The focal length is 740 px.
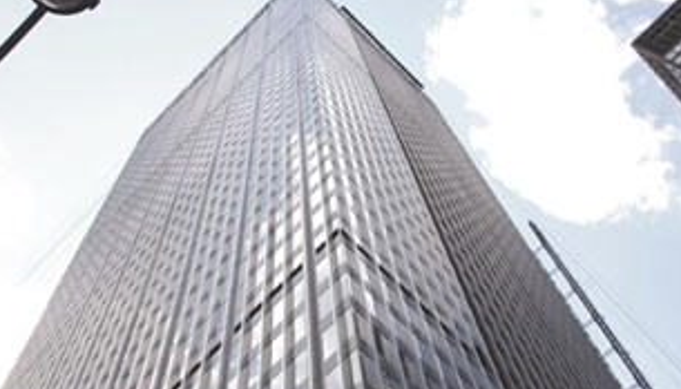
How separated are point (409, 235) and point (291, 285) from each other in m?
16.6

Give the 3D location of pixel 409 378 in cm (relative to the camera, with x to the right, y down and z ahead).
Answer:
(309, 833, 3310)

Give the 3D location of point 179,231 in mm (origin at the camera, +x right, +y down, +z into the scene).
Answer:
(-15987, 3657, 72118)

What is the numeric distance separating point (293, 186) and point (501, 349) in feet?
64.7

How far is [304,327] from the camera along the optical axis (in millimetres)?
36612

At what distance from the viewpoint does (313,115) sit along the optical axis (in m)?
69.5

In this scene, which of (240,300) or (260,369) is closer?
(260,369)

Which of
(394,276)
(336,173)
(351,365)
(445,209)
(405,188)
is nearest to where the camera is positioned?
(351,365)

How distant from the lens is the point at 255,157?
72.0m

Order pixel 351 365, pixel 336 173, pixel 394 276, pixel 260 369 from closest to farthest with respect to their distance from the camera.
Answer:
1. pixel 351 365
2. pixel 260 369
3. pixel 394 276
4. pixel 336 173

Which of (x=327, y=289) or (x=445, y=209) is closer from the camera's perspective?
(x=327, y=289)

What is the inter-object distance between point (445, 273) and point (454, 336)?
1216 cm

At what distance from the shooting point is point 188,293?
180 ft

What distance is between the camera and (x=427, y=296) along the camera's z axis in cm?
4795

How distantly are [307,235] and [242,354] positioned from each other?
30.9 feet

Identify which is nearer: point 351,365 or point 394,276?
point 351,365

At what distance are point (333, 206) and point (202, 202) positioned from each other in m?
29.9

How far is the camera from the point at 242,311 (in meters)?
44.2

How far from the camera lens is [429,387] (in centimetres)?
3435

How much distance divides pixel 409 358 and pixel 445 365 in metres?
4.77

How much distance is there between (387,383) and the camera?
30.8 metres

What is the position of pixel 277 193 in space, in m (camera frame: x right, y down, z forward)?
(-4.98, -0.03, 57.98)

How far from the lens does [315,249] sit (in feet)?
143
